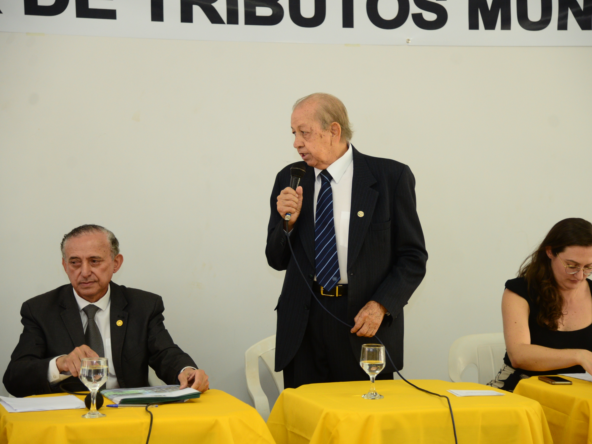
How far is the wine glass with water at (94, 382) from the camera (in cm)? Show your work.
Endpoints: (94, 357), (94, 418)
Physical span ≈ 17.1 cm
Span in pixels = 418 − 357 = 61 px
Focal length ≈ 1430 px
Distance = focal length × physical span / span in pixels = 1430 × 17.1 / 61 = 400.9 cm
